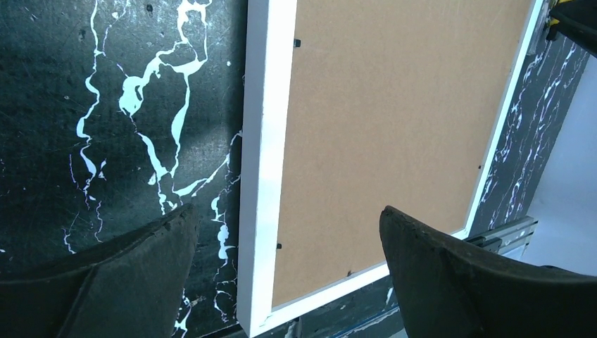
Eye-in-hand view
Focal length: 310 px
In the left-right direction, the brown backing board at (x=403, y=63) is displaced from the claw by 90 millimetres right.
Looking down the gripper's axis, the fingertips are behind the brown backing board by 138 millimetres.
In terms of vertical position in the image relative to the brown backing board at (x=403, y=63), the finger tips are further down.
